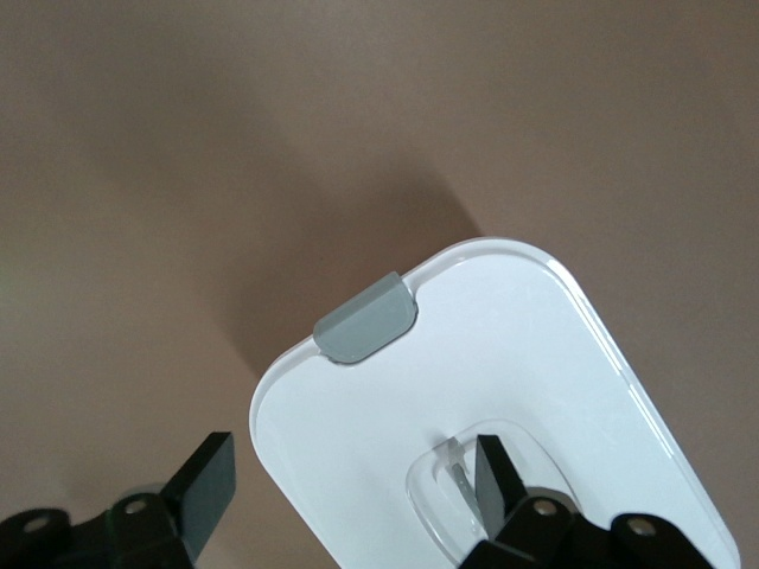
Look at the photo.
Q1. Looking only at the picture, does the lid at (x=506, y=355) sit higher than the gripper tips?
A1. Yes.

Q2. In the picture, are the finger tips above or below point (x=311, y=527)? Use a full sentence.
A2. In the picture, the finger tips are above point (x=311, y=527).

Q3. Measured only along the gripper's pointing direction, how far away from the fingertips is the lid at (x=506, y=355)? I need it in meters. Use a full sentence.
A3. Only counting the approach direction, the lid at (x=506, y=355) is forward of the fingertip plane by 0.117 meters.

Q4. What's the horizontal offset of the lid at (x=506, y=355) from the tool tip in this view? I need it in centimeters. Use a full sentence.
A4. The side-to-side move that centers the gripper on the lid at (x=506, y=355) is 8.5 centimeters right.

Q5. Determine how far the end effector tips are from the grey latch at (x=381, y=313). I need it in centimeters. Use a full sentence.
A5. The distance from the fingertips to the grey latch at (x=381, y=313) is 11.8 centimeters.

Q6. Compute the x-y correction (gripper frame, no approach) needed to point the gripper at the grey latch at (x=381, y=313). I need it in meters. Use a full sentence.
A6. The sideways and vertical offset from the gripper's axis to the grey latch at (x=381, y=313) is 0.009 meters right and 0.039 meters up.

